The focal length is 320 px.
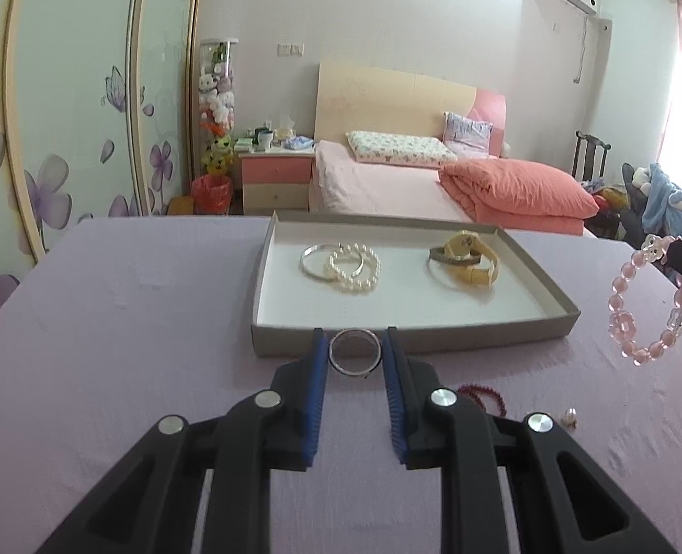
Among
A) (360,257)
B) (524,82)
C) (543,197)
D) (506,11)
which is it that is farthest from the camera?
(524,82)

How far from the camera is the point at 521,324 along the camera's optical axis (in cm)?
25.7

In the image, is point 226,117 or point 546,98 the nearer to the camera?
point 226,117

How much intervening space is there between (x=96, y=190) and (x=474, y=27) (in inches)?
101.92

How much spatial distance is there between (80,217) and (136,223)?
2.394 ft

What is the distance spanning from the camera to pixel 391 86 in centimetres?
189.7

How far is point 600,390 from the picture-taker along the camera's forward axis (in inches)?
8.85

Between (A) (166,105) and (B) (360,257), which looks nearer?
(B) (360,257)

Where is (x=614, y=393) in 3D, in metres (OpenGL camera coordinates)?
(0.272, -0.124, -0.219)

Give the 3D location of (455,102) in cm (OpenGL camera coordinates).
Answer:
(83.0, 127.0, -199.6)

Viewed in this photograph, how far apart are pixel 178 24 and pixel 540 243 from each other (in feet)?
6.823

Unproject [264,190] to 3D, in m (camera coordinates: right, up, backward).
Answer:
(-0.478, 0.533, -1.918)

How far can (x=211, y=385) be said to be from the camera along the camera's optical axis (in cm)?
22.0

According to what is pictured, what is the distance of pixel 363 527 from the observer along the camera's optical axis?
146 millimetres

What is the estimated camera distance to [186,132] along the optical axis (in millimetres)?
1836

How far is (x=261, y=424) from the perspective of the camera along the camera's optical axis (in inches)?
2.65

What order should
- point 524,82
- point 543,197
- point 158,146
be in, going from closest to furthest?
point 543,197
point 158,146
point 524,82

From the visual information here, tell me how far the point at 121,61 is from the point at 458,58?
2.182 metres

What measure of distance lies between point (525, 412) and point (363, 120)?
214.2 centimetres

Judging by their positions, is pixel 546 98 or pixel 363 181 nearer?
pixel 363 181

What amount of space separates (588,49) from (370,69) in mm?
2304

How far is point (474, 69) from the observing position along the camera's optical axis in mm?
1911

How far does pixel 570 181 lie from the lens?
3.969ft
